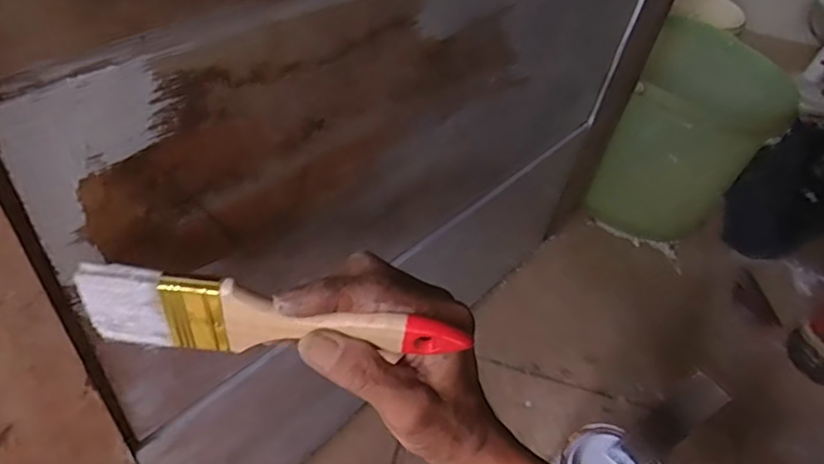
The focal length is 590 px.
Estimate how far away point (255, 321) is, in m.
0.274
